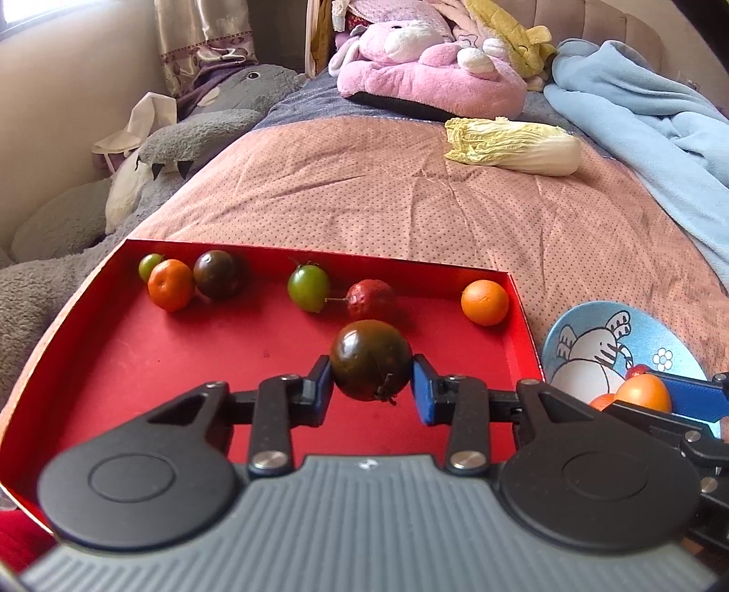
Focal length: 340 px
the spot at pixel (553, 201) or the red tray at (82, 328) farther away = The spot at pixel (553, 201).
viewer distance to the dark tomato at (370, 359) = 14 cm.
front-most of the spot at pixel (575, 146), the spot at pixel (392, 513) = The spot at pixel (392, 513).
